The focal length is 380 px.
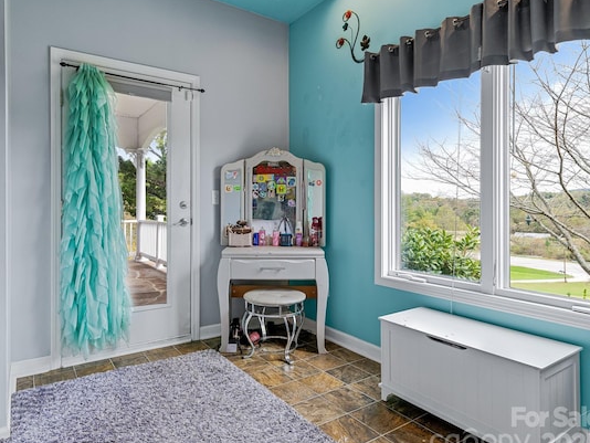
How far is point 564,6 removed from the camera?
161 centimetres

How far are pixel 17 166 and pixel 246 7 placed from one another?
2.22m

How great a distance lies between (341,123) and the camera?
9.95 feet

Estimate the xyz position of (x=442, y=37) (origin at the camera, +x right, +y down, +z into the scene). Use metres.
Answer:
(0.79, -0.99, 2.07)

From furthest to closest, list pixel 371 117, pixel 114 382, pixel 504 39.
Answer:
pixel 371 117 → pixel 114 382 → pixel 504 39

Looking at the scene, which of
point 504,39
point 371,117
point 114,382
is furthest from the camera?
point 371,117

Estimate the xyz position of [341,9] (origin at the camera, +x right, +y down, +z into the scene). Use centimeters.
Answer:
(36, -167, 297)

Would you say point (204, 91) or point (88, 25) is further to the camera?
point (204, 91)

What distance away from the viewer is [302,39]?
11.2ft

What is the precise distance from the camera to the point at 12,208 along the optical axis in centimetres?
234

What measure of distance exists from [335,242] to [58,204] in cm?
205

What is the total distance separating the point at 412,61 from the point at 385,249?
1239 millimetres

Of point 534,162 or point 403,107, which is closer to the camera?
point 534,162

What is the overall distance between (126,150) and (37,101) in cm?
63

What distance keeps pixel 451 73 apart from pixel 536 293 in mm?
1212

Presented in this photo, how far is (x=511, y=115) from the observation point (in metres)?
2.10

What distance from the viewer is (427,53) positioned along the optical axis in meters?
2.18

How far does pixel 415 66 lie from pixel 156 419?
7.81ft

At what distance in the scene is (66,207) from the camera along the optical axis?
2.44 m

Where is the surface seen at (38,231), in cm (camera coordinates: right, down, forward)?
(-170, 7, 244)

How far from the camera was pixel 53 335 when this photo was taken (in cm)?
251

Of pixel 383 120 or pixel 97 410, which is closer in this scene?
pixel 97 410

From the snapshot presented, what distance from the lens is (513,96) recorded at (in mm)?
2088
